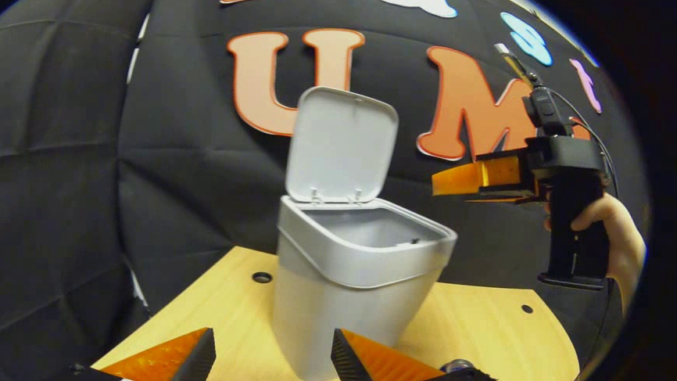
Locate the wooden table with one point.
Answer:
(501, 327)

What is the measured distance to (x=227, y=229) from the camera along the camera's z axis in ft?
2.276

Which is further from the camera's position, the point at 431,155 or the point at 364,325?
the point at 431,155

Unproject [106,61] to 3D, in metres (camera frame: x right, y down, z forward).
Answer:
(-0.549, -0.428, 0.352)

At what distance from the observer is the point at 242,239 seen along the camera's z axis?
0.714m

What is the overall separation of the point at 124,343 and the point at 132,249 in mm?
445

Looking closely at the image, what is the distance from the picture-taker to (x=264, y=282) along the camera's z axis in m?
0.593

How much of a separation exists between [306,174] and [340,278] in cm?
21.1

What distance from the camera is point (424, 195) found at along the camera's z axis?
1.940 feet

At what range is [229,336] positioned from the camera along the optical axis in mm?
368

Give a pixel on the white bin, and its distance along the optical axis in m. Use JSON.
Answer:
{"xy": [347, 284], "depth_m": 0.253}

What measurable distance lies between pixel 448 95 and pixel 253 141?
1.660 ft

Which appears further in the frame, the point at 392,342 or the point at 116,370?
the point at 392,342

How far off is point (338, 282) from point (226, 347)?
0.298 metres

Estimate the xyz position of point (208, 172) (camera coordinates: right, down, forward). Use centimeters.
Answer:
(-34.2, -6.2, 60.0)

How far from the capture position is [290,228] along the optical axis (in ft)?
1.138

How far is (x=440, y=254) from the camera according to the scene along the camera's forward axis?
0.318 meters

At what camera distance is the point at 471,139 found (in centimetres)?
54.3

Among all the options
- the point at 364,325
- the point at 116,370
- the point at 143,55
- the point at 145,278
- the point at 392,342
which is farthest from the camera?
the point at 145,278
